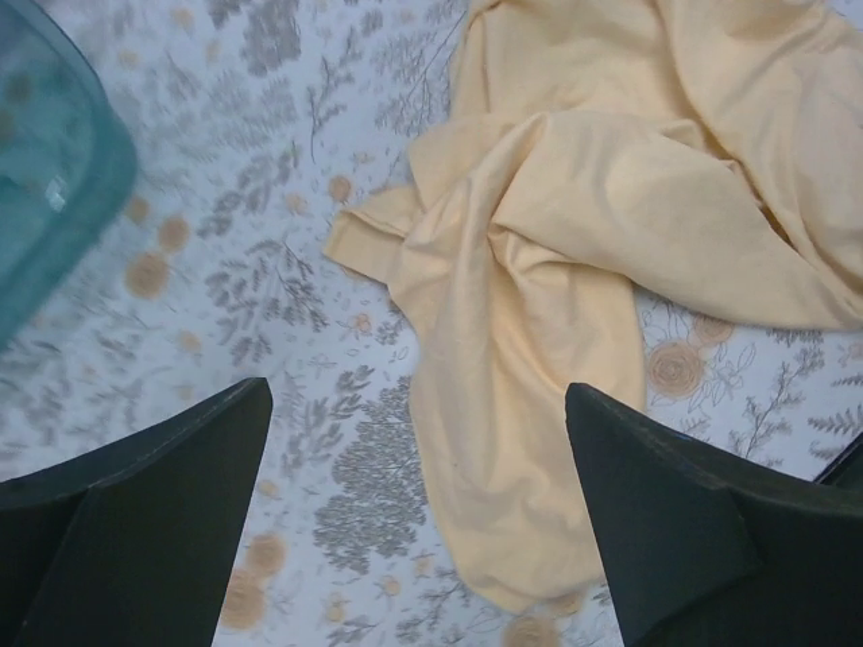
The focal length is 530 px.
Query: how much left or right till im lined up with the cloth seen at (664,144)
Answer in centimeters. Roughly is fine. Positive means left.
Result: -16
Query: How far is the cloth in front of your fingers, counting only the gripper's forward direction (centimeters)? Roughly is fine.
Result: 22
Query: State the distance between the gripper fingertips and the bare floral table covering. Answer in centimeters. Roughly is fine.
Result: 35
